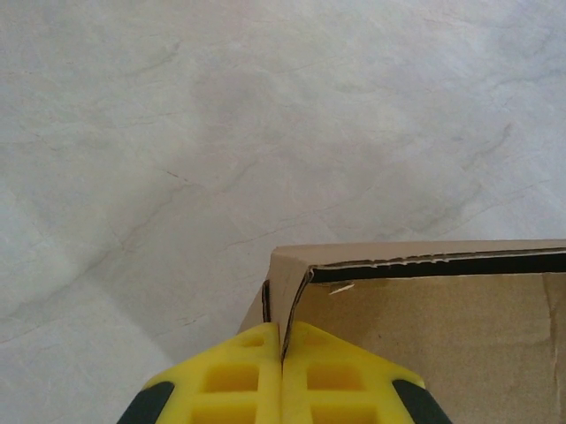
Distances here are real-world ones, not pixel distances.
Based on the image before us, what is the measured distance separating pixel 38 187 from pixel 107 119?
0.246 feet

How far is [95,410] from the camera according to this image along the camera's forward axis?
210mm

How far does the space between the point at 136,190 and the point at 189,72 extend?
125 millimetres

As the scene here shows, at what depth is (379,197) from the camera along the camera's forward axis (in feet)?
0.99

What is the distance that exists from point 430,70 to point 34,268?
0.41 metres

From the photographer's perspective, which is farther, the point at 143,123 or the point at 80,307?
the point at 143,123

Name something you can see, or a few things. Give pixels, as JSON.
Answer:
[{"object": "paper box", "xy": [441, 336]}]

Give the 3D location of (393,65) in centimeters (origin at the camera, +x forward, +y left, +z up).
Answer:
(36.8, -12.4, 15.7)

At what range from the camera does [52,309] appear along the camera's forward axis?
0.23 metres

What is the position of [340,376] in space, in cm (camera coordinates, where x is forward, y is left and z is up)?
(7.2, -1.3, -3.4)

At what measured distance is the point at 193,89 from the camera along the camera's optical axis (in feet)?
1.02

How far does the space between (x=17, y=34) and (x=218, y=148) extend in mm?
204

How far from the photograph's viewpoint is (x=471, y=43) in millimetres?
406

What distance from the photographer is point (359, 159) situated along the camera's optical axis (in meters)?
0.31

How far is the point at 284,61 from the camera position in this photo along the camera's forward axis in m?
0.34

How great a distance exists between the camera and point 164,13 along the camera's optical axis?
1.108 feet

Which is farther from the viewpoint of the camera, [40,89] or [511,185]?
[511,185]

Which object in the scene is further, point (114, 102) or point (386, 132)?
point (386, 132)
